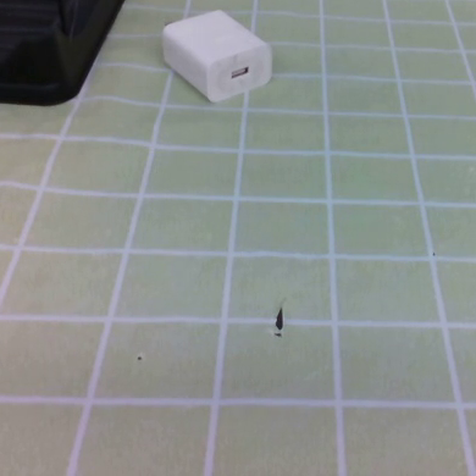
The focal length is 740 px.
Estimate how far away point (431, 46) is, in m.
0.527
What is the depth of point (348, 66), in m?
0.499
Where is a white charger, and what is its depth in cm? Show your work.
Pixel: (217, 55)
Opposite edges: (178, 21), (257, 88)
Apparent size = √((257 − 178)² + (88 − 21)²) = 104 px
Actual size ≈ 6.5 cm
Distance = focal length × actual size / apparent size = 740 × 6.5 / 104 = 46.2 cm
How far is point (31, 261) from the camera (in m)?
0.344
